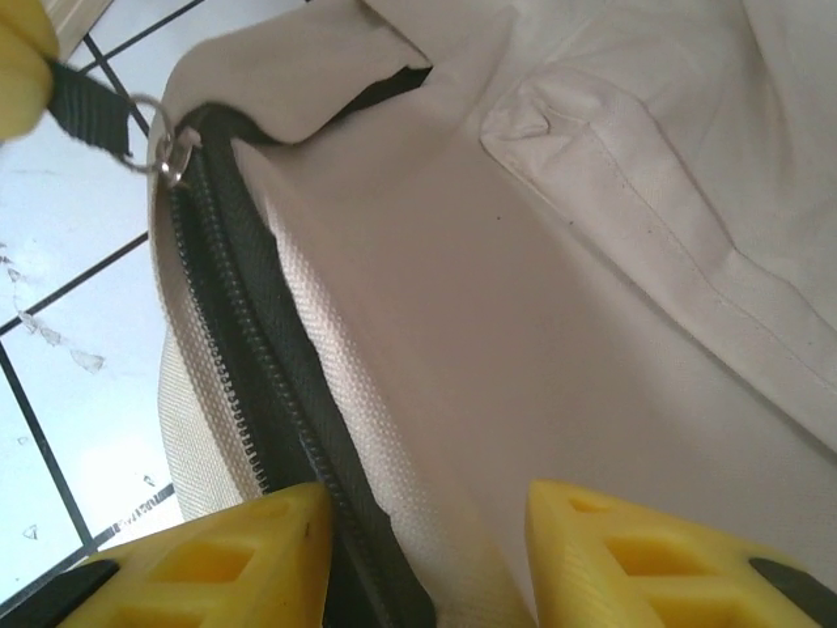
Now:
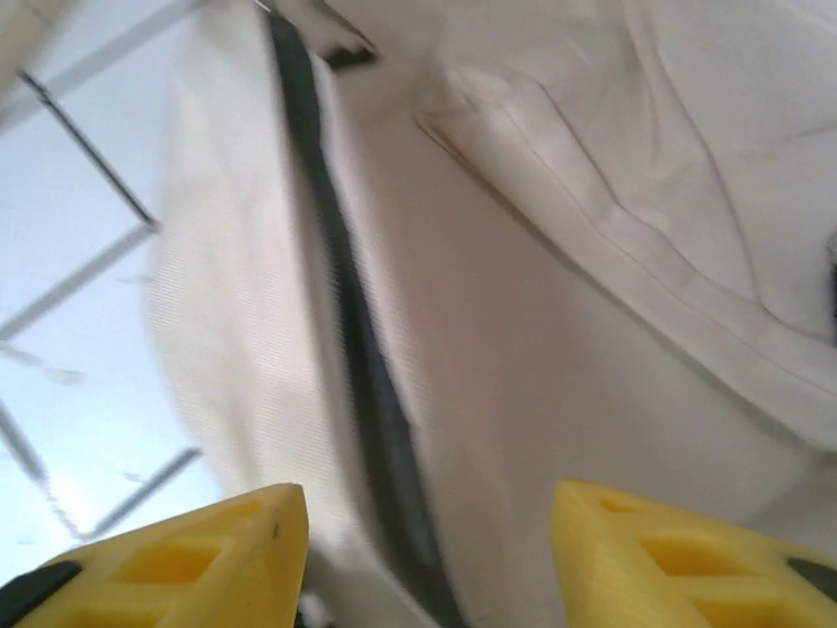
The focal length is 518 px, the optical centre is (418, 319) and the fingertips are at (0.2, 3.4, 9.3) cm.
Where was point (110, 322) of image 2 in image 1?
[137, 307]
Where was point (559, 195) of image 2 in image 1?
[662, 242]
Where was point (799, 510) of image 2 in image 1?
out of view
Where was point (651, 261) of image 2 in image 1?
[778, 320]
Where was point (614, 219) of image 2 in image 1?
[730, 269]
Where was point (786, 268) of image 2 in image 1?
out of view
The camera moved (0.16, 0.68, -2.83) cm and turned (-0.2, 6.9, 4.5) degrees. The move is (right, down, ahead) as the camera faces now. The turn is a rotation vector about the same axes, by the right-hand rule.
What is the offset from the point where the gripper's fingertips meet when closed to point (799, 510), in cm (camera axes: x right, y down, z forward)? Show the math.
In image 1: out of view, so can't triangulate
Estimated depth ≈ 18.7 cm
Right of the camera ≈ 14.0 cm
Down from the camera ≈ 7.0 cm
Offset = (right, down, depth) - fingertips = (14.0, 7.0, 18.7) - (0.2, 3.4, 9.3) = (13.8, 3.6, 9.4) cm
Is that point where the fingertips would close? no
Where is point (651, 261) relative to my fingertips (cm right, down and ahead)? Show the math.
In image 1: (778, 320)
Lens distortion: small
Corrected for the turn = (778, 320) rotated by (0.2, -6.9, -4.5) degrees = (691, 294)
Parallax in x = 691 - 651 = 40 px
Pixels from centre = 691 - 418 = 273 px
Depth = (focal length × move right - pixels from centre × move ahead) / parallax = (518 × 0.16 - 273 × (-2.83)) / 40 = (82.88 - (-772.59)) / 40 = 855.47 / 40 = 21.4 cm
Right of the camera = (x - centre x) × depth / focal length = (651 - 418) × 21.4 / 518 = 9.6 cm
Down from the camera = (y - centre y) × depth / focal length = (261 - 319) × 21.4 / 518 = -2.4 cm
Offset = (right, down, depth) - fingertips = (9.6, -2.4, 21.4) - (0.2, 3.4, 9.3) = (9.4, -5.8, 12.1) cm
Is that point where the fingertips would close? no
